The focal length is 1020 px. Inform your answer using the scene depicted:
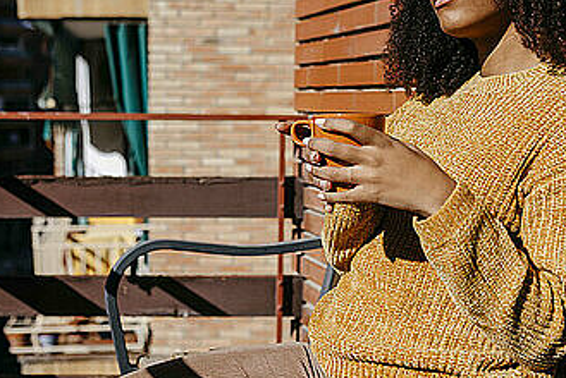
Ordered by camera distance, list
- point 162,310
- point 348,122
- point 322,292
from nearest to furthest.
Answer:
point 348,122 < point 322,292 < point 162,310

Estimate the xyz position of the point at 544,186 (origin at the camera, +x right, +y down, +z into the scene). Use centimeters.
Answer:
(40, 0, 154)

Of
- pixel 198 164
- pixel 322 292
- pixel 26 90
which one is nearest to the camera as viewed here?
pixel 322 292

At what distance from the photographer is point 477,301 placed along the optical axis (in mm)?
1449

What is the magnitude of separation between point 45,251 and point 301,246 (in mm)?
8099

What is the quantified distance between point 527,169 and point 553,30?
0.29 metres

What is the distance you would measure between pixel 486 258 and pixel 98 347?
7.60 m

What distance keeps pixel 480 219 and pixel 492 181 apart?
169mm

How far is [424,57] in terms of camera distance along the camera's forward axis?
2.08 metres

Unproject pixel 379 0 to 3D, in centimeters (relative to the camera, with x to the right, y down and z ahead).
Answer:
(30, -59, 317)

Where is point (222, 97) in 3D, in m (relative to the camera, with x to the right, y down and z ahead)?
(-0.54, -0.83, 9.14)

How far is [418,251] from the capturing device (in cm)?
176

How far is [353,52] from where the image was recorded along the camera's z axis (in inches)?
135

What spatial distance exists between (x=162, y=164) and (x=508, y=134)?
7496mm

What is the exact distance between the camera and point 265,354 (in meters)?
1.95

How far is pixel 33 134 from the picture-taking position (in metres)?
63.3

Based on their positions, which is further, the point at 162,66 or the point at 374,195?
the point at 162,66

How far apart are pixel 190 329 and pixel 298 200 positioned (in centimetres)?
532

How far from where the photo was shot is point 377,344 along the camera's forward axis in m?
1.70

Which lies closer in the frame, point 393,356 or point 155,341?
point 393,356

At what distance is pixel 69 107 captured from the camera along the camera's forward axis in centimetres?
1200

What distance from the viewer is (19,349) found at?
30.2ft
